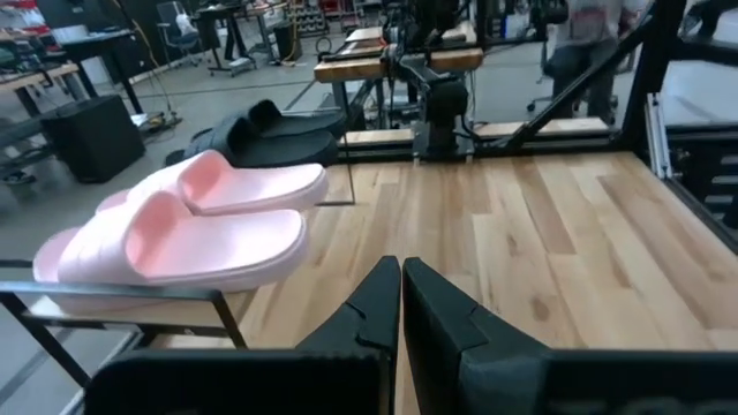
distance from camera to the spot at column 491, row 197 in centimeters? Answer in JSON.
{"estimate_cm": 66}

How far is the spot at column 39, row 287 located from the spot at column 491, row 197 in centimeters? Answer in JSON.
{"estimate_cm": 60}

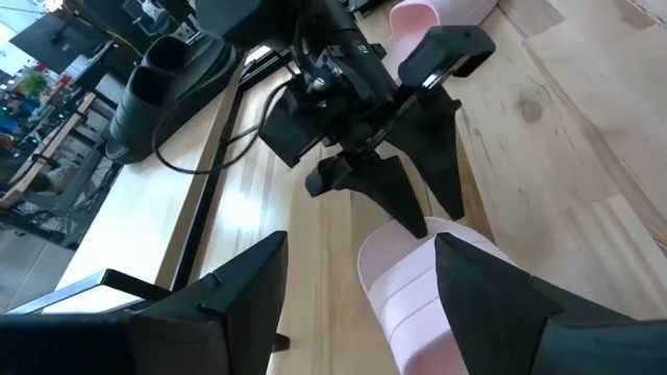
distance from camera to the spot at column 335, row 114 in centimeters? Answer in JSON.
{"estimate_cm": 22}

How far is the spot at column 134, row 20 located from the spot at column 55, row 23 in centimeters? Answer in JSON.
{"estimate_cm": 75}

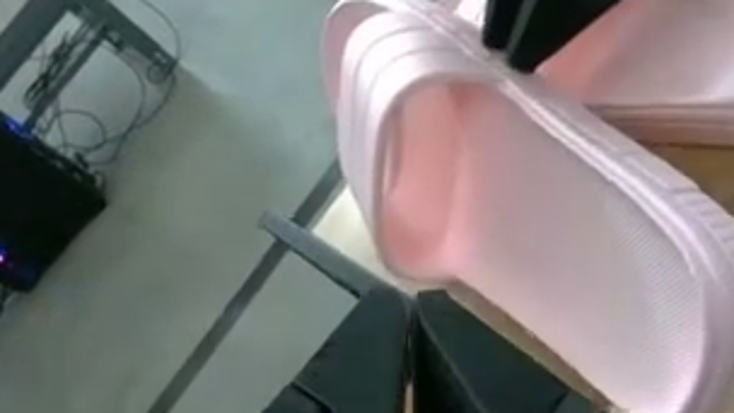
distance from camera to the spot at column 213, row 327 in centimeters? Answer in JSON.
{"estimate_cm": 206}

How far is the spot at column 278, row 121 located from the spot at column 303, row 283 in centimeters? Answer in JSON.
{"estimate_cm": 66}

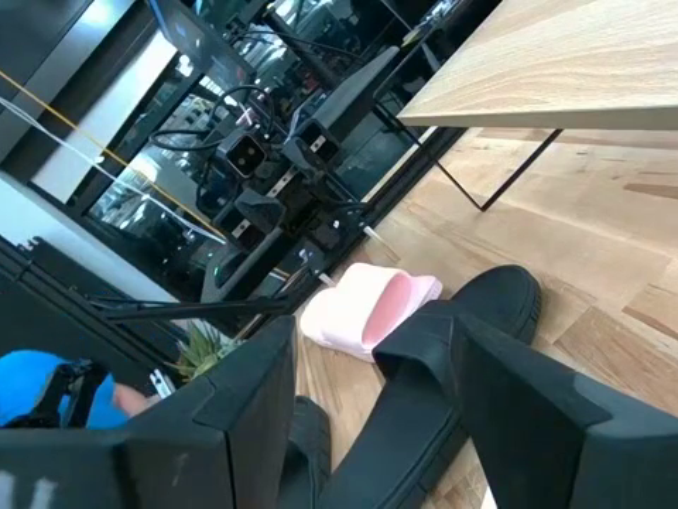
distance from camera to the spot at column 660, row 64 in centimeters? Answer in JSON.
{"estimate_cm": 18}

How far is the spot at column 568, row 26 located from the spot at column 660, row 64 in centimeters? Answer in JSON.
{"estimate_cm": 12}

